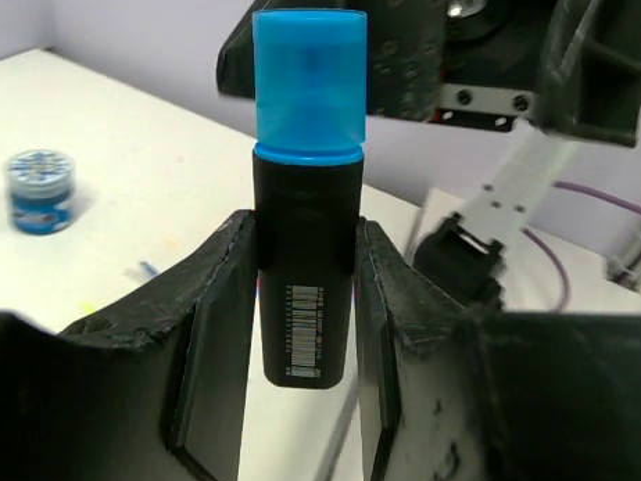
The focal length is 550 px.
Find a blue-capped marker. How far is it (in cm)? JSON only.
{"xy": [308, 50], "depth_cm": 12.0}
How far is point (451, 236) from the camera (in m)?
0.525
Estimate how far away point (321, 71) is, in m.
0.121
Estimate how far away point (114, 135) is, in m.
0.768
